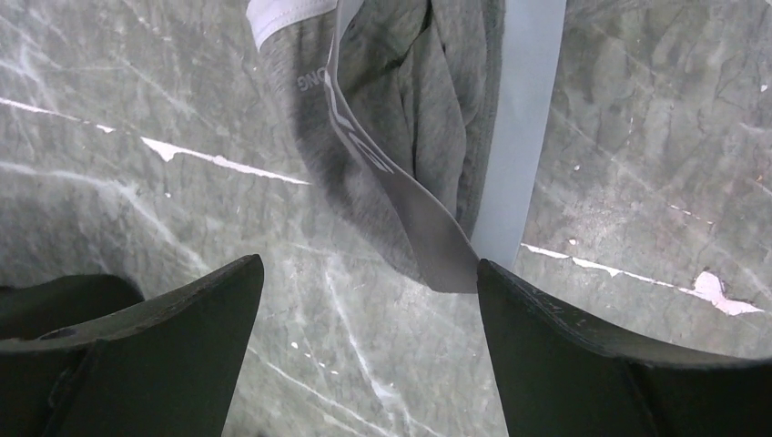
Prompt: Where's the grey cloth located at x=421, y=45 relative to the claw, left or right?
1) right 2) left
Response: 1

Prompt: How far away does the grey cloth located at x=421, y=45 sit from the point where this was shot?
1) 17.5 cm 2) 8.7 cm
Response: 1

